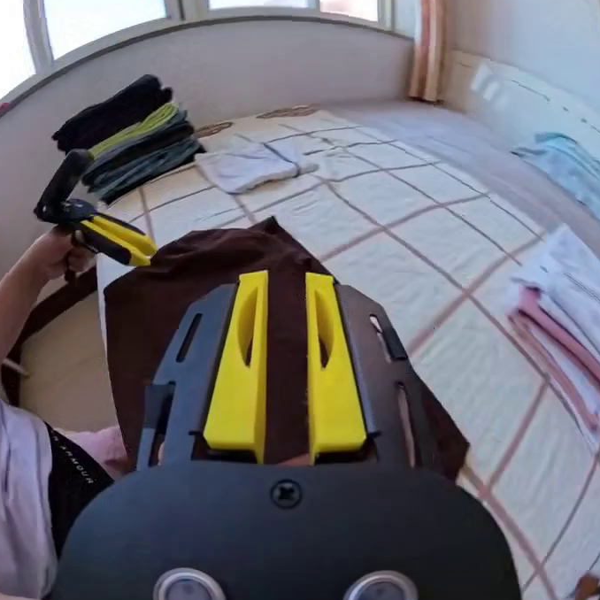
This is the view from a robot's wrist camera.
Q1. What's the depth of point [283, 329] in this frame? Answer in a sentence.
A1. The camera sees point [283, 329] at a depth of 30.9 centimetres.

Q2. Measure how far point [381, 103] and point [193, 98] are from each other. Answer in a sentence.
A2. The direct distance between point [381, 103] and point [193, 98] works out to 108.9 centimetres.

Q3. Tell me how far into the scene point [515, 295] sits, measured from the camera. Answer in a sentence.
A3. The range from the camera to point [515, 295] is 34.3 centimetres.

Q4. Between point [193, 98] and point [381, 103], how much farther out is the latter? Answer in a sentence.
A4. Along the viewing axis, point [381, 103] lies beyond point [193, 98] by 35.6 centimetres.

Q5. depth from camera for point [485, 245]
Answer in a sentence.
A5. The camera sees point [485, 245] at a depth of 42.6 centimetres.

